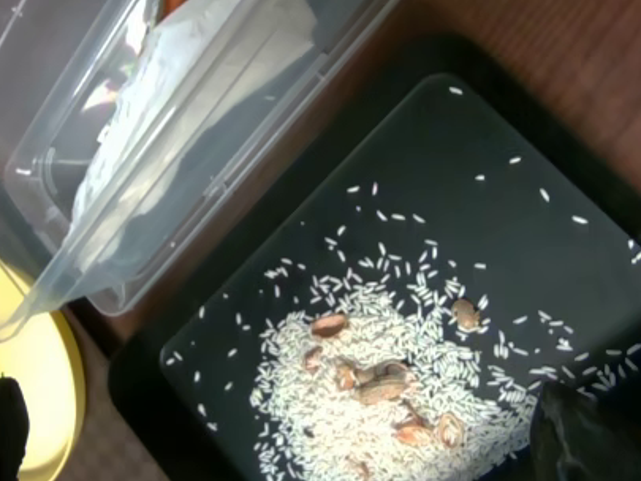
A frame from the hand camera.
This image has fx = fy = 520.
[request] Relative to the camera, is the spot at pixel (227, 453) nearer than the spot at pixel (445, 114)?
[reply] no
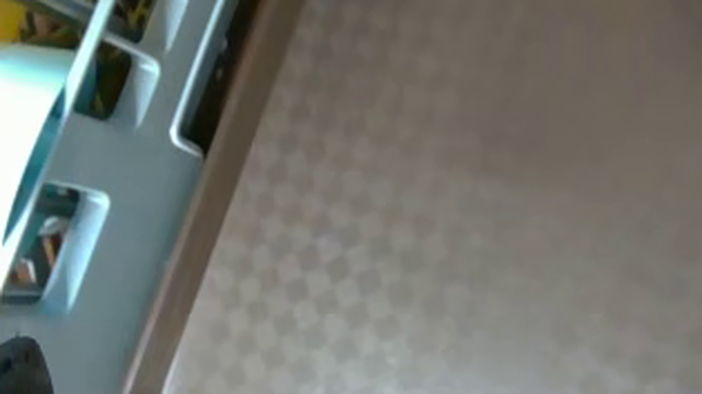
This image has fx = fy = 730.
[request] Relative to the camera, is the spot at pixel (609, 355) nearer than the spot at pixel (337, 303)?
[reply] yes
